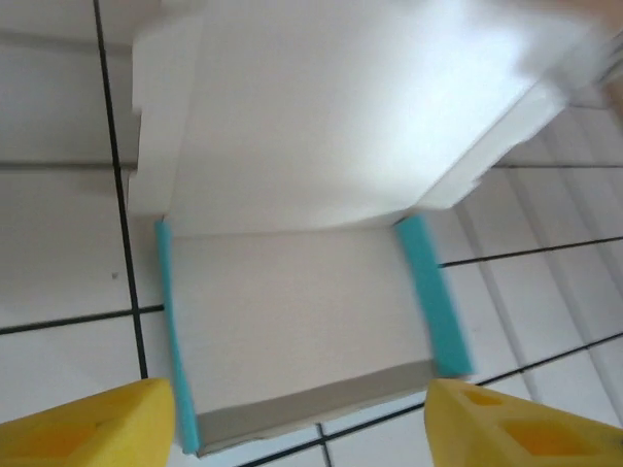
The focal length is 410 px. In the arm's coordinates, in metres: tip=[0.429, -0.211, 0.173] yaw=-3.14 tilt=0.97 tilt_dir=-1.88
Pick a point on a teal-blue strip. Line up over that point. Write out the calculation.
Teal-blue strip: pixel (186, 418)
Where the gripper would land: (182, 423)
Error right in the picture ≈ 0.002 m
Error up in the picture ≈ 0.003 m
Picture right, in the arm's axes = (cos(yaw), sin(yaw)) = (cos(-3.14), sin(-3.14)) = (-1.000, -0.002)
Picture up, in the arm's axes = (-sin(yaw), cos(yaw)) = (0.002, -1.000)
Move = error right * picture right + error up * picture up = 0.002 * (-1.000, -0.002) + 0.003 * (0.002, -1.000) = (-0.002, -0.003) m
Goal = tip + move = (0.429, -0.211) + (-0.002, -0.003) = (0.427, -0.214) m
Length of the move = sqrt((-0.002)^2 + (-0.003)^2) = 0.004 m
Already lined up (within 0.02 m)? 0.004 < 0.02, so yes
